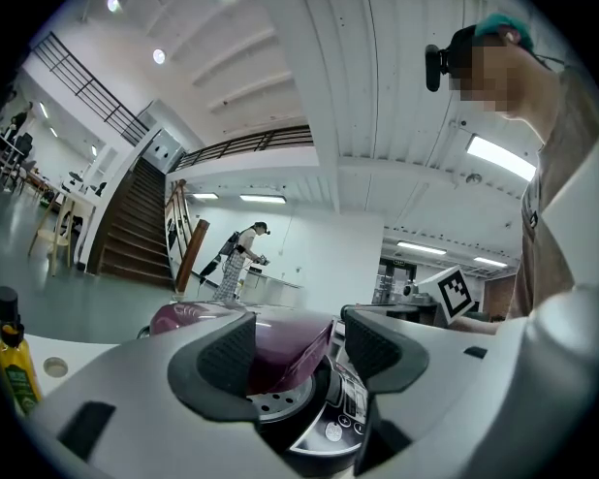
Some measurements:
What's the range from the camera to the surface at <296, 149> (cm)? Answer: 213.4 cm
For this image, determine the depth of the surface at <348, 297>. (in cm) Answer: 242.8 cm
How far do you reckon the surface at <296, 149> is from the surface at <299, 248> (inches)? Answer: 72.2 in
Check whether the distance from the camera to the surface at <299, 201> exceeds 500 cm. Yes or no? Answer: no
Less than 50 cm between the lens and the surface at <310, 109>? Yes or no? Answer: no
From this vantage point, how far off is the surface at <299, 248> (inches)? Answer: 117.2 in
